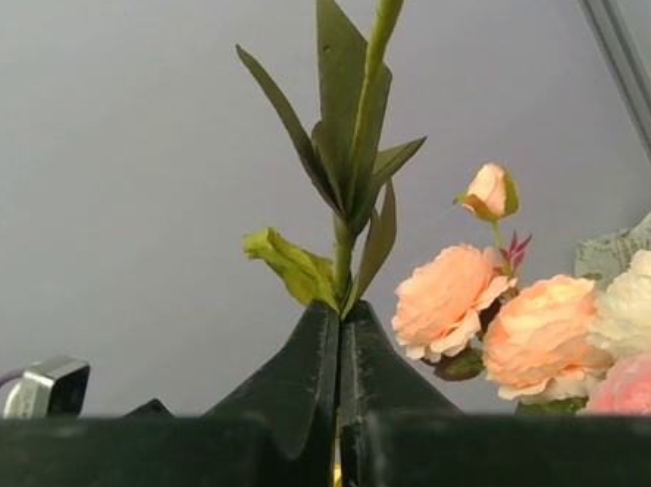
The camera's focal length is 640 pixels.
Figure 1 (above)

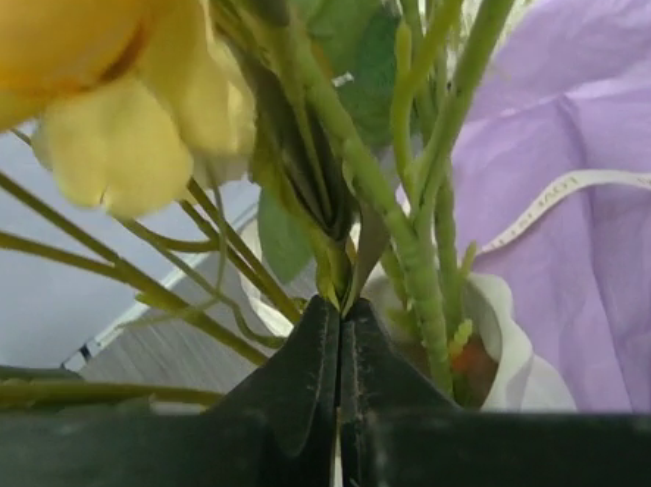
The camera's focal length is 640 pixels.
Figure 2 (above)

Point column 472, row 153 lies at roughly 55.2 cm from the camera.
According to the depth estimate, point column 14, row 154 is 59.0 cm from the camera.
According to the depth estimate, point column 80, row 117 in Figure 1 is 69.1 cm from the camera.
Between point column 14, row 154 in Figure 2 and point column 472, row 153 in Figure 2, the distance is 41.6 cm.
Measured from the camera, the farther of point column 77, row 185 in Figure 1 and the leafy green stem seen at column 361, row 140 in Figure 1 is point column 77, row 185 in Figure 1.
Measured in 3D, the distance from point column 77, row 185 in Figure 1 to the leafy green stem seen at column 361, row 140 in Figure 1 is 65.4 cm.
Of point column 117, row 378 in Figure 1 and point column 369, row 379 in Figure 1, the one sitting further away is point column 117, row 378 in Figure 1.
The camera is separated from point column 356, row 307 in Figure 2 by 13.4 cm.
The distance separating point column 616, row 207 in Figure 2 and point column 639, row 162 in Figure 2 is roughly 4.4 cm.
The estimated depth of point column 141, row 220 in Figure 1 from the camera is 73.1 cm.
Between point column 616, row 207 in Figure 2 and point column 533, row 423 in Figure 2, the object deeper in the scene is point column 616, row 207 in Figure 2.
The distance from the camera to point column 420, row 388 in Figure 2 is 9.0 cm.
